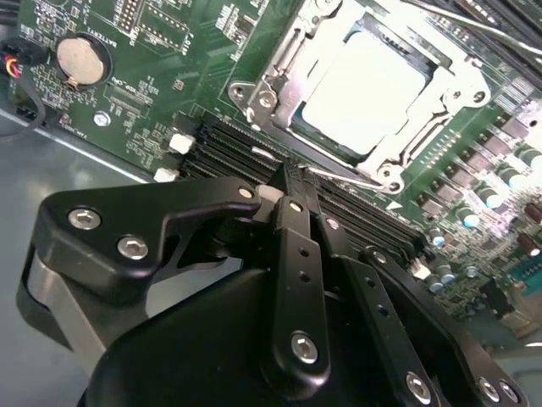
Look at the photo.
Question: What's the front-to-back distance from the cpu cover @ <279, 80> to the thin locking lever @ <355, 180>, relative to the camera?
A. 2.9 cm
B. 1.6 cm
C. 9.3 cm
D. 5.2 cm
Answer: A.

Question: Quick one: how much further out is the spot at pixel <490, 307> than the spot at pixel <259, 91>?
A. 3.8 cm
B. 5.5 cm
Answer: B.

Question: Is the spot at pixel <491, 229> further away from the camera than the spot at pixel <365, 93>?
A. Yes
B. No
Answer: A.

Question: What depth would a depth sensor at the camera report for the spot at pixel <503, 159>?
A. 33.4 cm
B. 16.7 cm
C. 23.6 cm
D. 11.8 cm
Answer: B.

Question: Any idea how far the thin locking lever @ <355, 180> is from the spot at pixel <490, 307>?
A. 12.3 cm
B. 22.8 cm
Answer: A.

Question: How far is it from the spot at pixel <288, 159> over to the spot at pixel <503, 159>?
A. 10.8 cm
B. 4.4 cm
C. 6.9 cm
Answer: A.

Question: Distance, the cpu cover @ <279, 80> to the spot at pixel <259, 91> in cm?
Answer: 1.0 cm

